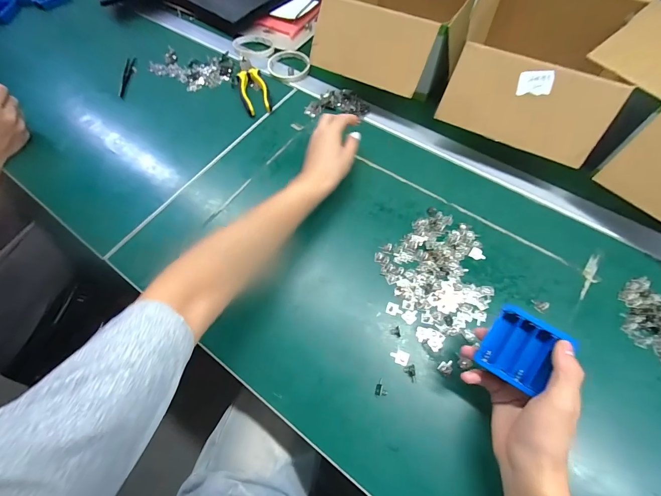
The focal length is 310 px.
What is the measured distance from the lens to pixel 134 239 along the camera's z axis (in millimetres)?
474

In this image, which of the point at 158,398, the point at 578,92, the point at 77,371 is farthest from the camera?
the point at 578,92

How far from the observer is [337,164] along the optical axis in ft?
1.465

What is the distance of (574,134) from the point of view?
0.419m

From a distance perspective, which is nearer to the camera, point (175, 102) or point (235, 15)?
point (175, 102)

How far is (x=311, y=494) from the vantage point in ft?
1.654

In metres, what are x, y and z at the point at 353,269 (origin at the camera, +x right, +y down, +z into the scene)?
(0.032, 0.029, 0.436)

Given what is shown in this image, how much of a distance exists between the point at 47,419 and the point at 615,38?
690 mm

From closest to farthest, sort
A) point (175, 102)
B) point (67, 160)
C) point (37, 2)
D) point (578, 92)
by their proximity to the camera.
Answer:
1. point (578, 92)
2. point (67, 160)
3. point (175, 102)
4. point (37, 2)

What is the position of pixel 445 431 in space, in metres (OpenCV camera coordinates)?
(0.128, 0.204, 0.350)

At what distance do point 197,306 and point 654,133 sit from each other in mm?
567

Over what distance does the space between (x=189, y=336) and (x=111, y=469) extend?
104mm

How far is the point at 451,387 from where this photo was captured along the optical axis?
36.6 cm

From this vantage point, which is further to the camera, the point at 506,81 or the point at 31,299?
the point at 31,299

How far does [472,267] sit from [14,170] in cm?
76.3

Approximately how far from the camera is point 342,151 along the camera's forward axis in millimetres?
462

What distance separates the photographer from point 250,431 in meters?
0.449

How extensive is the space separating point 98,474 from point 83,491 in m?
0.011

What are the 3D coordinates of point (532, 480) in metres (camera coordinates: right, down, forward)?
(0.168, 0.193, 0.262)

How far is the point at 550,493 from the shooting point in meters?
0.256

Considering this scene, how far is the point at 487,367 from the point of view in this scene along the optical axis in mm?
302

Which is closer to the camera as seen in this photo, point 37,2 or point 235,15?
point 235,15

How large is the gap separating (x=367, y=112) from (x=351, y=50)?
0.105 meters
